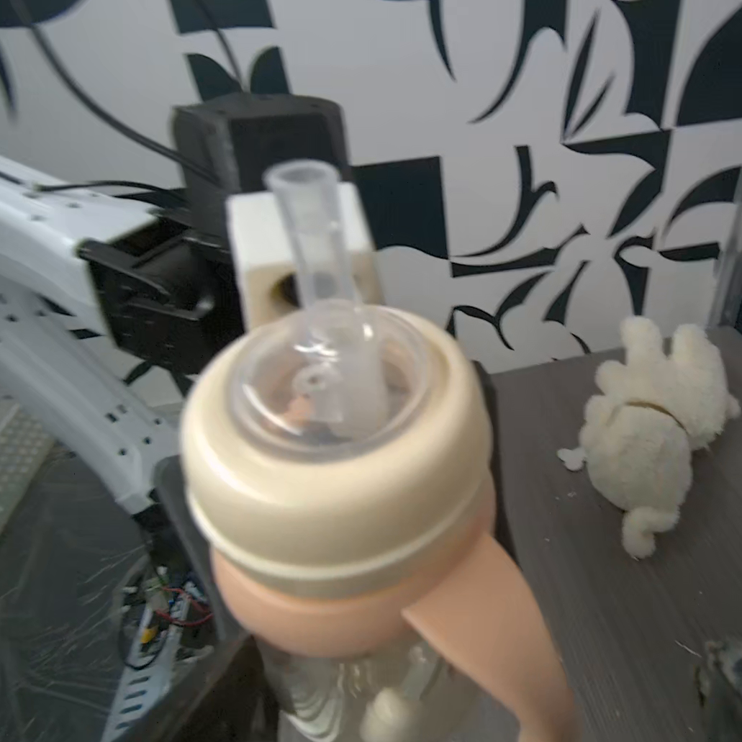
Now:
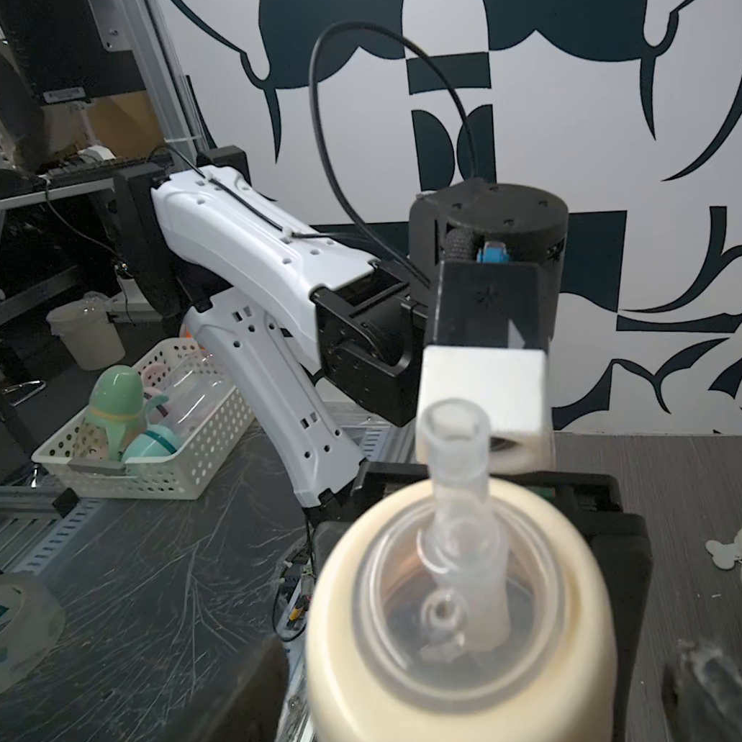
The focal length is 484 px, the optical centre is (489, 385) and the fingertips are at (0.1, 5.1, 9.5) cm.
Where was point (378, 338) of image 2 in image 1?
[172, 285]
